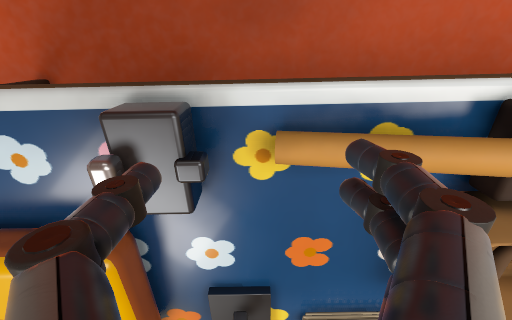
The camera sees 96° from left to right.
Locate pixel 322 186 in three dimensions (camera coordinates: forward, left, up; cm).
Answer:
(35.8, -10.2, -4.1)

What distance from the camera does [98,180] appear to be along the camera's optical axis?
249 mm

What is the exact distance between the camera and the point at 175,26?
0.954 metres

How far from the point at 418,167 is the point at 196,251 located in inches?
15.82

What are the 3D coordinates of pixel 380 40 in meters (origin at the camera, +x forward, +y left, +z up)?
(0.975, -0.522, 0.501)

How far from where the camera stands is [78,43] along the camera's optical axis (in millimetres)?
981

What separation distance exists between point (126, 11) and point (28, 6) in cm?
38.6

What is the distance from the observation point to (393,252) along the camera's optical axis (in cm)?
8.6

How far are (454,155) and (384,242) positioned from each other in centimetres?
23.3

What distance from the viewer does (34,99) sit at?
0.989ft

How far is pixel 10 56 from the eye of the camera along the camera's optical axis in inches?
39.46

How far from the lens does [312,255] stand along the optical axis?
0.420 meters

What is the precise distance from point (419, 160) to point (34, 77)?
1.464 meters

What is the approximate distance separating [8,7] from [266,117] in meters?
1.296

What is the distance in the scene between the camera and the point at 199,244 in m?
0.409

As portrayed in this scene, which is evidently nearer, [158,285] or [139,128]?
[139,128]

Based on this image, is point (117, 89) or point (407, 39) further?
point (407, 39)

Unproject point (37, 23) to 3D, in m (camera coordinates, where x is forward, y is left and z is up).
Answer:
(0.949, 0.892, 0.557)

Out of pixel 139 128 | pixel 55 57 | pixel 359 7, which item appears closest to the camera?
pixel 139 128

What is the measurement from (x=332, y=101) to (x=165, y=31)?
36.63 inches

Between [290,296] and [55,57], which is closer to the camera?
[290,296]

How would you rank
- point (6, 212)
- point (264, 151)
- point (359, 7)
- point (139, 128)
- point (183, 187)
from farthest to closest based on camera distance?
point (359, 7) > point (6, 212) > point (264, 151) > point (183, 187) > point (139, 128)

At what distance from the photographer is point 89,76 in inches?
40.82
